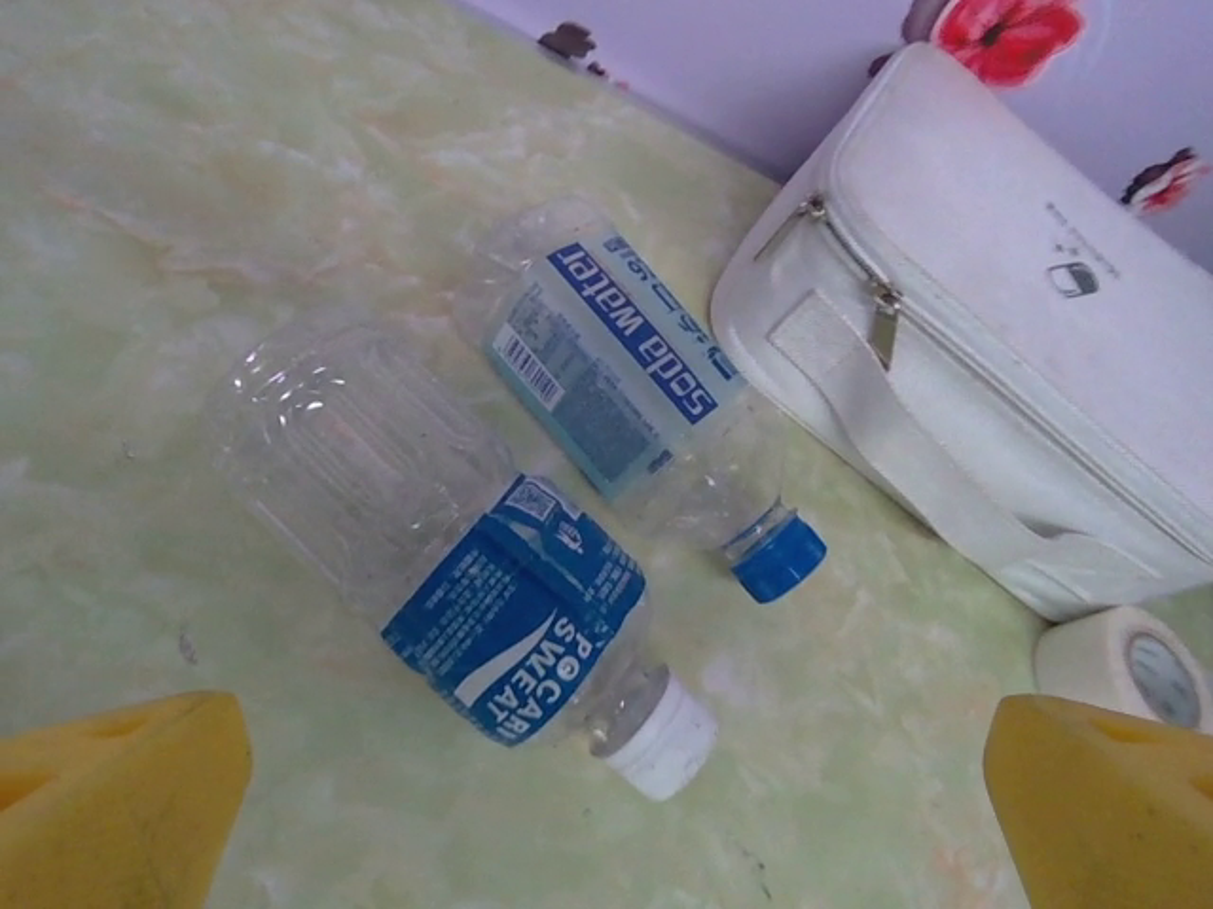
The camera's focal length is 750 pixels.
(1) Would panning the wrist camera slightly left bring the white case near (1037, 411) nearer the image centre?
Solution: no
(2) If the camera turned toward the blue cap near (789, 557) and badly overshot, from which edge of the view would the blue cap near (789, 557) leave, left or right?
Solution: left
